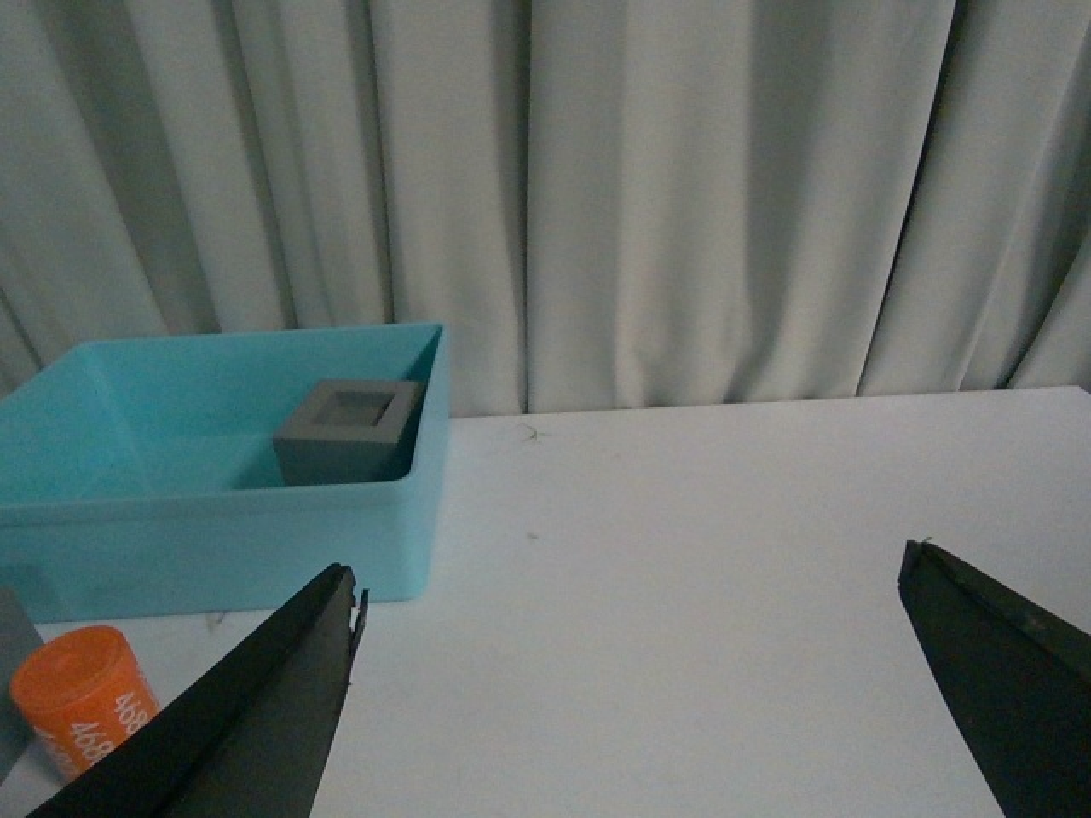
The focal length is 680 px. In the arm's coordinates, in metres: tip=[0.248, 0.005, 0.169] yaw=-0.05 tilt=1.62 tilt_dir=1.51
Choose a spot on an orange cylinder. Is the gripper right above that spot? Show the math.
Orange cylinder: at (77, 701)
Where the gripper would land: below the picture
Error right in the picture ≈ -0.223 m
Error up in the picture ≈ 0.129 m
Picture right, in the arm's axes = (cos(yaw), sin(yaw)) = (cos(-0.05), sin(-0.05)) = (0.999, -0.050)
Picture up, in the arm's axes = (-sin(yaw), cos(yaw)) = (0.050, 0.999)
Move = error right * picture right + error up * picture up = -0.223 * (0.999, -0.050) + 0.129 * (0.050, 0.999) = (-0.216, 0.140) m
New position = tip + move = (0.248, 0.005) + (-0.216, 0.140) = (0.032, 0.145) m
Distance to move = sqrt((-0.216)^2 + 0.140^2) = 0.257 m
Lined up (within 0.02 m)? 0.257 >= 0.02, so no
